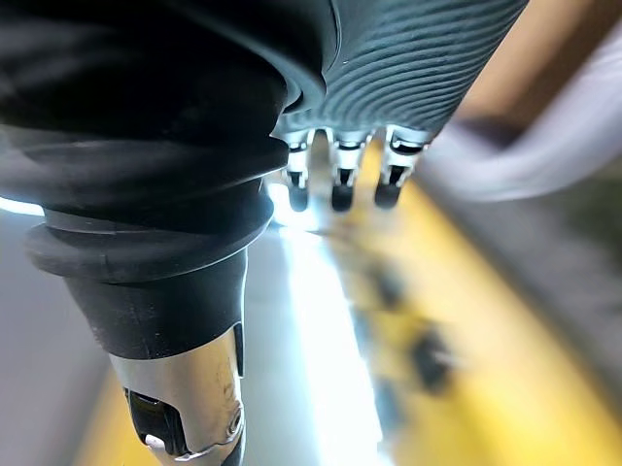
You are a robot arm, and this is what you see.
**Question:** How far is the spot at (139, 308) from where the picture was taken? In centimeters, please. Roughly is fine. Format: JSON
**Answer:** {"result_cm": 6}

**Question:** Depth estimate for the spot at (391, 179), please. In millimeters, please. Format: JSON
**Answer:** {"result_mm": 180}

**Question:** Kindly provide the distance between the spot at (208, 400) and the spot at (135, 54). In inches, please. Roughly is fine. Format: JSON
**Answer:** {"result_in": 3}

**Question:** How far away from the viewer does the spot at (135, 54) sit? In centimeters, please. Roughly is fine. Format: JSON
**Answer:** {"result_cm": 4}

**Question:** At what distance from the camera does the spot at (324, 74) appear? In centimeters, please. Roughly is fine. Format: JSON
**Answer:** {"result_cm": 6}

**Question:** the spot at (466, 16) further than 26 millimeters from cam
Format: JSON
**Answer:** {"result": true}

